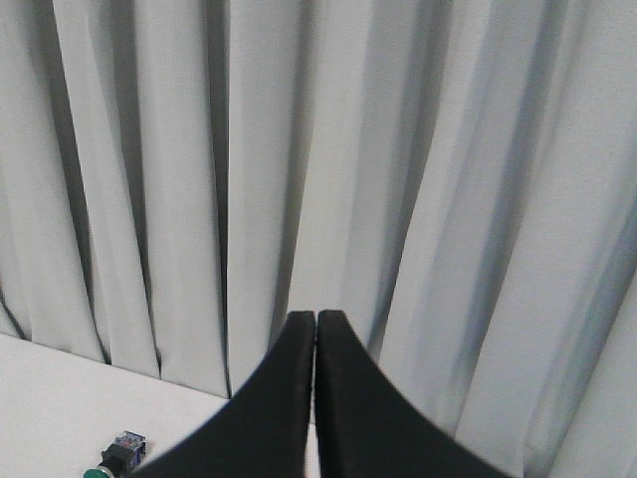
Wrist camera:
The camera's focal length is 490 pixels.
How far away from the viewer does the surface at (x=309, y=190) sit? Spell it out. fifty-five centimetres
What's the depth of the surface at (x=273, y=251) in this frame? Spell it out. sixty-one centimetres
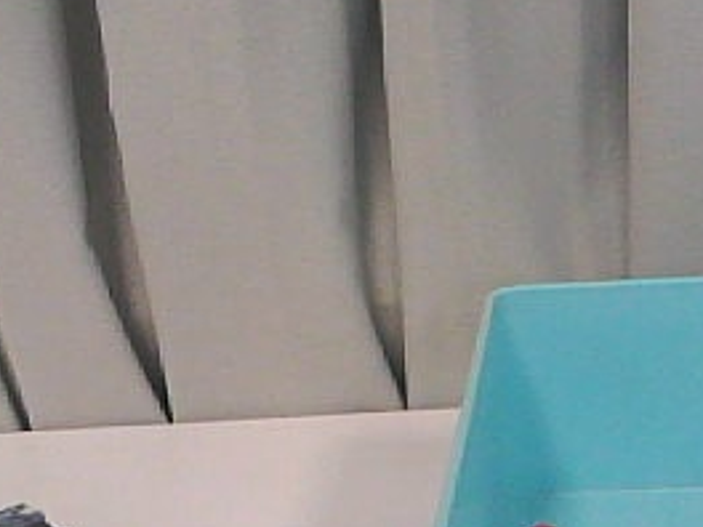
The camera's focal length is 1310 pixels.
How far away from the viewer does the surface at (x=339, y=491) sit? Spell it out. sixty-two centimetres
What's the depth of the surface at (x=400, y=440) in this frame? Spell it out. sixty-six centimetres
